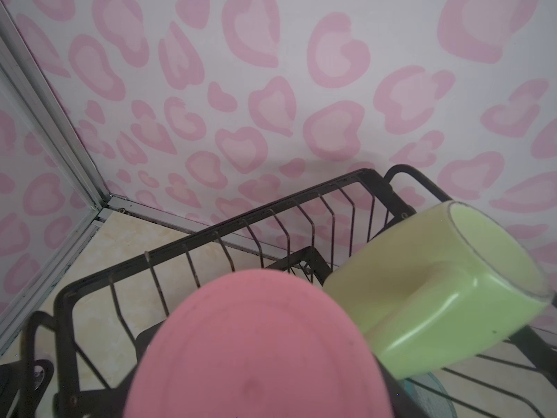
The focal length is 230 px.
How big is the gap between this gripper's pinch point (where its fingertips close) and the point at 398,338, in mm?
70

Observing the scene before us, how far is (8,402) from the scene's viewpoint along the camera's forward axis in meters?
0.231

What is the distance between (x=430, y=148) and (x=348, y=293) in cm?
19.8

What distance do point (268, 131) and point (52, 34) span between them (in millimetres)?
272

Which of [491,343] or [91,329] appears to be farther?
[91,329]

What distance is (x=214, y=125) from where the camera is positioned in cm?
29.7

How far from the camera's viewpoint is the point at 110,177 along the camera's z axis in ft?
1.400

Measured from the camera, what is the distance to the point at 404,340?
0.116 metres

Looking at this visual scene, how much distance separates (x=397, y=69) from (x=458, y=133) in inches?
3.71

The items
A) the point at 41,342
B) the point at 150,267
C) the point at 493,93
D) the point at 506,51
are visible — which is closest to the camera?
the point at 150,267

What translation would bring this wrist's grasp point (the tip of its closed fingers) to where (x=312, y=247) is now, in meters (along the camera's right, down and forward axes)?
(0.063, 0.008, 0.293)

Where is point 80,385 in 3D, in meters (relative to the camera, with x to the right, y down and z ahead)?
(-0.056, 0.047, 0.061)

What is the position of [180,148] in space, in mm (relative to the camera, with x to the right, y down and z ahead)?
(-147, -85, 337)

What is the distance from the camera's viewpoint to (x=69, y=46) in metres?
0.253

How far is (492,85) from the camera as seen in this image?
0.727 feet

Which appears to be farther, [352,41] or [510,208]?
[510,208]

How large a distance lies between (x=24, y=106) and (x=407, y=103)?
477 millimetres

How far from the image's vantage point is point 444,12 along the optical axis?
19.2cm

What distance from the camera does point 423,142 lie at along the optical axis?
268 millimetres

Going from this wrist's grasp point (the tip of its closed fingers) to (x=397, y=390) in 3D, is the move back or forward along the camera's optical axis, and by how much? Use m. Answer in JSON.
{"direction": "back", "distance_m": 0.024}

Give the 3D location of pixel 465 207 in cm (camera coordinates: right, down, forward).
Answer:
(10.6, -0.1, 14.4)

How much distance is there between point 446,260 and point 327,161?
203 millimetres

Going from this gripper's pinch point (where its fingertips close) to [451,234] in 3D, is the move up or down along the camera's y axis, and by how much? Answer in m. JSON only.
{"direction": "up", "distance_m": 0.039}

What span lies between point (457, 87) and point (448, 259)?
0.182 metres

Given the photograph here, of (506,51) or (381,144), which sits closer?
(506,51)

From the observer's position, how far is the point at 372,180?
0.237 m

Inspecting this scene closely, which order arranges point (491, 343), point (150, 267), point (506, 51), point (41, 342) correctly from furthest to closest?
1. point (41, 342)
2. point (506, 51)
3. point (150, 267)
4. point (491, 343)
